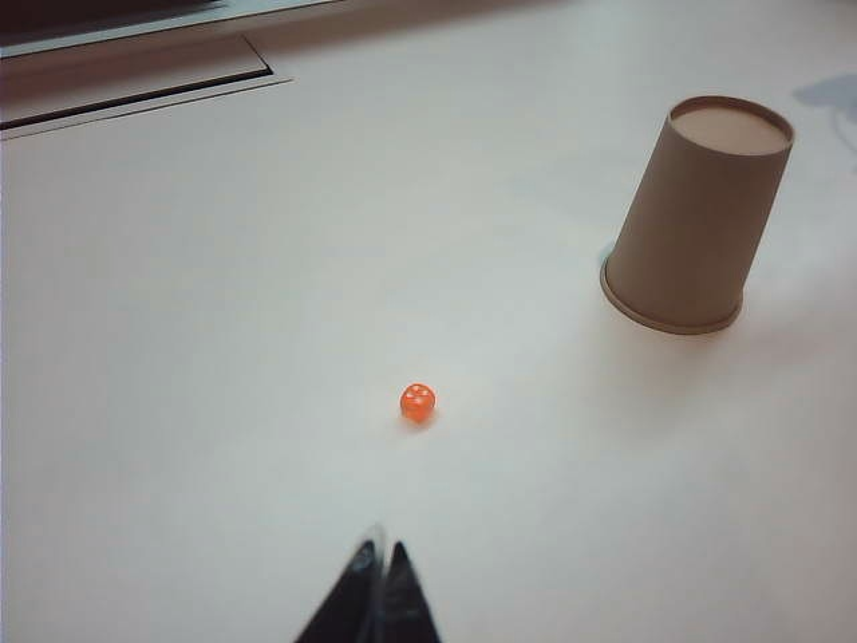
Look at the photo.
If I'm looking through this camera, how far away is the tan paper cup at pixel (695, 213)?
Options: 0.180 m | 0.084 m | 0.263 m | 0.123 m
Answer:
0.263 m
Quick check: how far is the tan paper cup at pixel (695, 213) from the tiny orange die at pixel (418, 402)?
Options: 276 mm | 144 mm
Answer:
144 mm
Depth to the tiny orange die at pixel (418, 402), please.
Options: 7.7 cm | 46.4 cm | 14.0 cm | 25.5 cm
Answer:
25.5 cm
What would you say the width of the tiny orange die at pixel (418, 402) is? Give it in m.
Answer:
0.015 m
